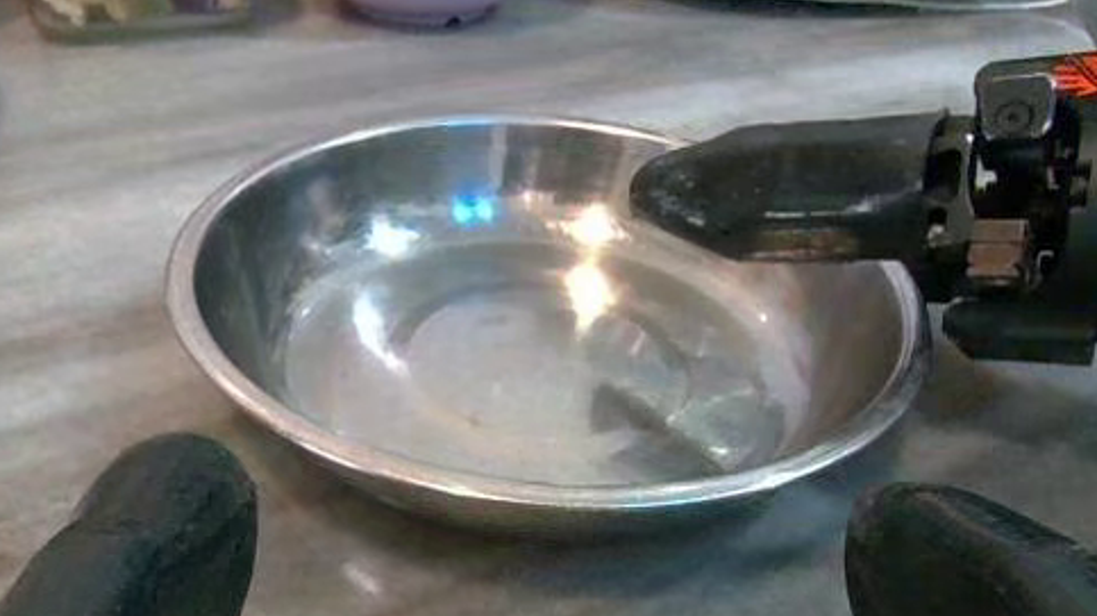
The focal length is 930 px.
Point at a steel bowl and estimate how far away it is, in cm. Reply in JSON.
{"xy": [434, 298], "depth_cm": 22.4}
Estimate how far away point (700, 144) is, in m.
0.21
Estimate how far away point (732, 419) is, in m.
0.20
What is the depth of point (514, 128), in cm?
24.1
